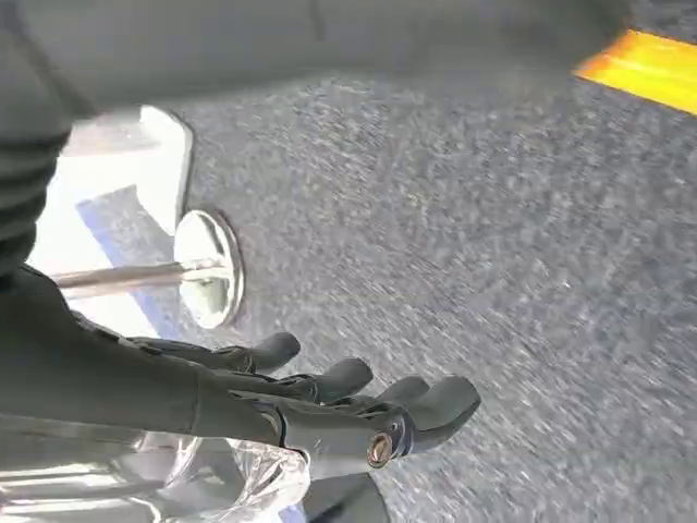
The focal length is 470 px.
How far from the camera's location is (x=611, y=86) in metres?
0.511

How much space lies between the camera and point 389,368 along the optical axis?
78.8 centimetres

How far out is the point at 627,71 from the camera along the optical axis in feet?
1.641

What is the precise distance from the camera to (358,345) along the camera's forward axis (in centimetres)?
83.1

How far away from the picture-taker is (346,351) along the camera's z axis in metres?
0.855
